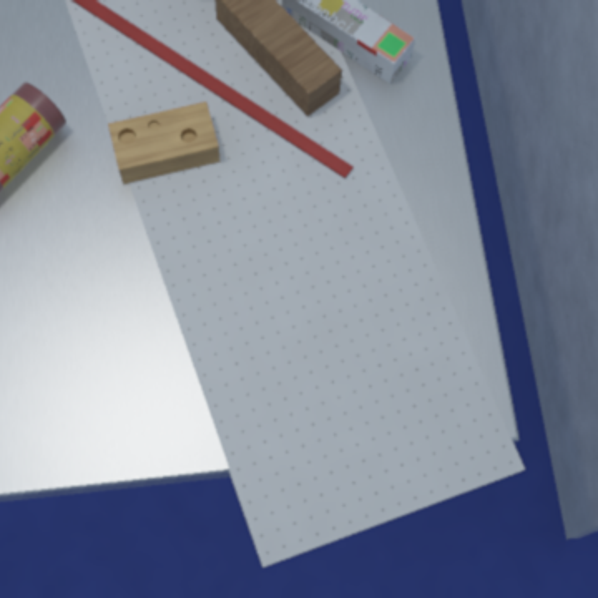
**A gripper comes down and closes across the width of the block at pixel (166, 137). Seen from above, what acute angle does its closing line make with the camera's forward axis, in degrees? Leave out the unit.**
15

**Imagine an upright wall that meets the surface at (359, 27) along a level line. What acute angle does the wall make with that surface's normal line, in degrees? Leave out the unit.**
1

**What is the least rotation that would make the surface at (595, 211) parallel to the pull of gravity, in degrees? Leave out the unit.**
0

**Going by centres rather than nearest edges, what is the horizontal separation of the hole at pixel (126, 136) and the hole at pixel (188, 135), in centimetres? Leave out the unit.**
5.0

